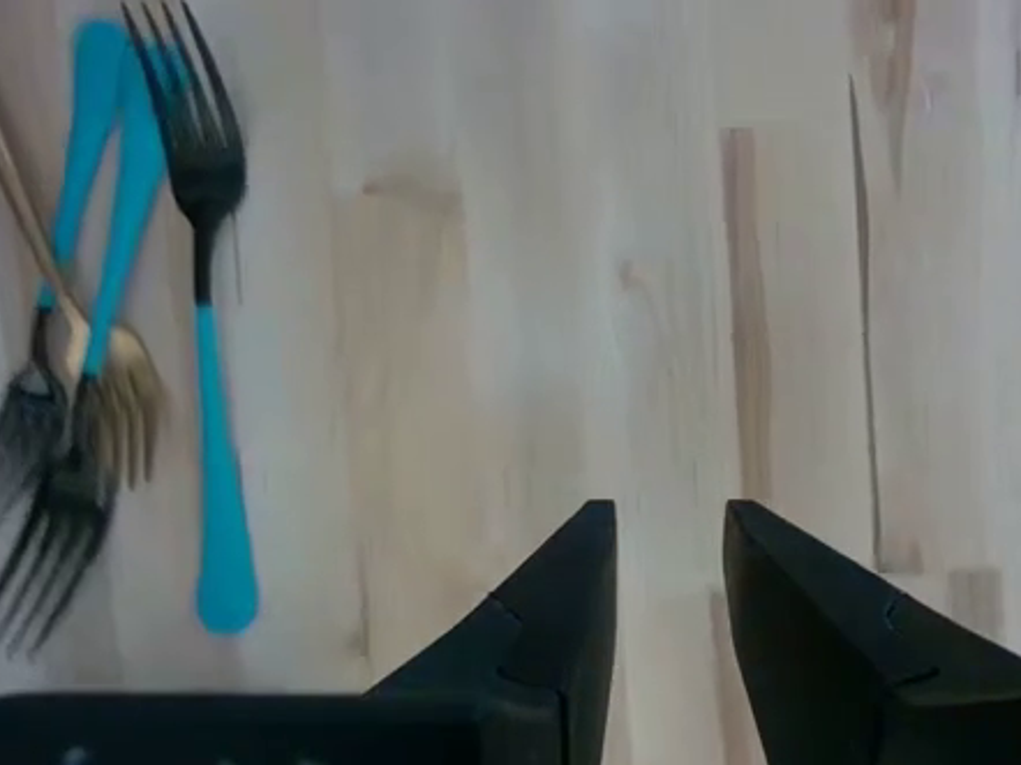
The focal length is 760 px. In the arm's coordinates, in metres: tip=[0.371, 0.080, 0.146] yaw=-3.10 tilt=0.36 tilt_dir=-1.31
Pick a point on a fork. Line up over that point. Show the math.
Fork: pixel (195, 119)
Where the gripper would land: (682, 463)
Gap right in the image ≈ -0.163 m
Gap up in the image ≈ 0.115 m
Image right, in the arm's axes = (cos(yaw), sin(yaw)) = (cos(-3.10), sin(-3.10)) = (-0.999, -0.042)
Image up, in the arm's axes = (-sin(yaw), cos(yaw)) = (0.042, -0.999)
Move = gap right × image right + gap up × image up = -0.163 × (-0.999, -0.042) + 0.115 × (0.042, -0.999) = (0.168, -0.108) m
Goal = tip + move = (0.371, 0.080) + (0.168, -0.108) = (0.539, -0.028) m
Length of the move = √(0.168² + (-0.108)²) = 0.200 m
Lined up already (within 0.02 m)? 0.200 ≥ 0.02, so no
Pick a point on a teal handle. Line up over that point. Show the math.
Teal handle: pixel (227, 574)
Where the gripper would land: (682, 463)
Gap right in the image ≈ -0.157 m
Gap up in the image ≈ -0.040 m
Image right, in the arm's axes = (cos(yaw), sin(yaw)) = (cos(-3.10), sin(-3.10)) = (-0.999, -0.042)
Image up, in the arm's axes = (-sin(yaw), cos(yaw)) = (0.042, -0.999)
Move = gap right × image right + gap up × image up = -0.157 × (-0.999, -0.042) + (-0.040) × (0.042, -0.999) = (0.155, 0.047) m
Goal = tip + move = (0.371, 0.080) + (0.155, 0.047) = (0.526, 0.127) m
Length of the move = √(0.155² + 0.047²) = 0.162 m
Lined up already (within 0.02 m)? 0.162 ≥ 0.02, so no
